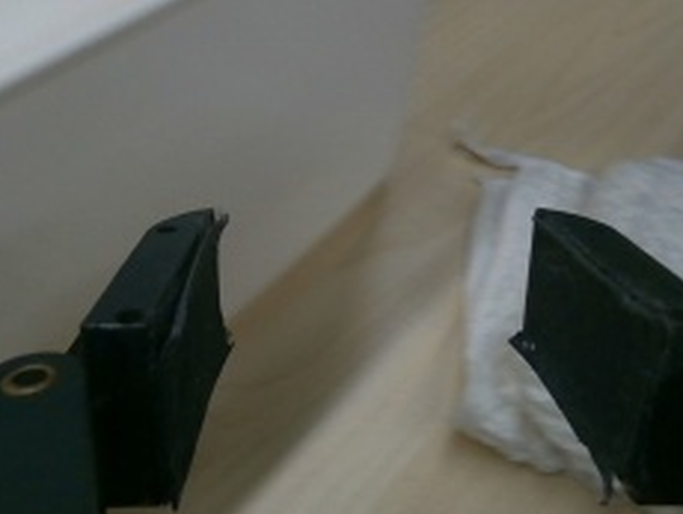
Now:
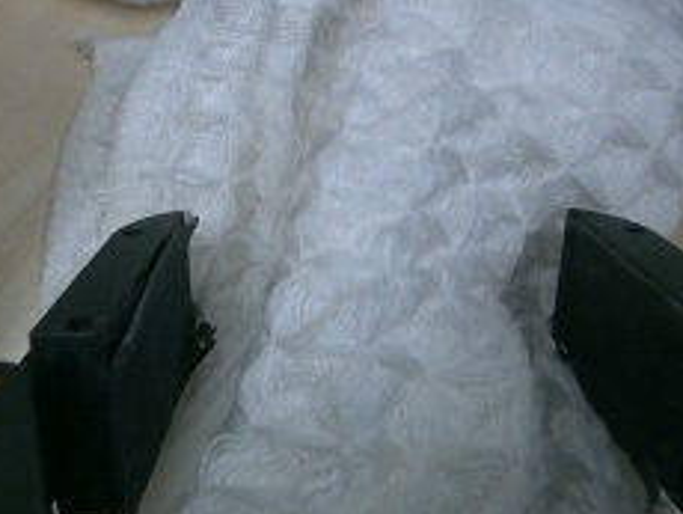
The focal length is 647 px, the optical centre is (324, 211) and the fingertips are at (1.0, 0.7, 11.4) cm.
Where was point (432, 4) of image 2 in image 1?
[632, 179]
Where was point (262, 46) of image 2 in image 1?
[563, 192]
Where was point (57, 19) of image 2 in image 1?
[464, 167]
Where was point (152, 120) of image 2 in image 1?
[515, 217]
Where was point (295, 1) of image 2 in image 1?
[572, 176]
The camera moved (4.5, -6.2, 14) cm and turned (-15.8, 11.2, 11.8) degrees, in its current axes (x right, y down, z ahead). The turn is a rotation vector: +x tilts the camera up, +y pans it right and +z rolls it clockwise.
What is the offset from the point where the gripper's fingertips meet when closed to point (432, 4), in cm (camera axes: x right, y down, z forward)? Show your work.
In image 1: (632, 179)
Lens distortion: too large to triangulate
Depth ≈ 10.3 cm
Right of the camera = (x − centre x) × depth ÷ focal length = (432 − 324) × 10.3 ÷ 647 = 1.7 cm
Down from the camera = (y − centre y) × depth ÷ focal length = (4 − 211) × 10.3 ÷ 647 = -3.3 cm
Offset = (right, down, depth) − fingertips = (1.7, -3.3, 10.3) − (1.0, 0.7, 11.4) = (0.7, -4.0, -1.1) cm
Would the fingertips close on that exact spot? no
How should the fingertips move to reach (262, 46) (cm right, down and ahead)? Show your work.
In image 1: (563, 192)
Lens distortion: small
With the camera's turn undone = (563, 192) rotated by (15.8, -11.2, -11.8) degrees = (409, -23)
Parallax in x = 409 − 262 = 147 px
Pixels from centre = 409 − 324 = 85 px
Depth = (focal length × move right − pixels from centre × move ahead) ÷ parallax = (647 × 4.5 − 85 × 14) ÷ 147 = (2911.5 − 1190) ÷ 147 = 1721.5 ÷ 147 = 11.7 cm
Right of the camera = (x − centre x) × depth ÷ focal length = (262 − 324) × 11.7 ÷ 647 = -1.1 cm
Down from the camera = (y − centre y) × depth ÷ focal length = (46 − 211) × 11.7 ÷ 647 = -3.0 cm
Offset = (right, down, depth) − fingertips = (-1.1, -3.0, 11.7) − (1.0, 0.7, 11.4) = (-2.1, -3.7, 0.3) cm
Would the fingertips close on that exact spot? no
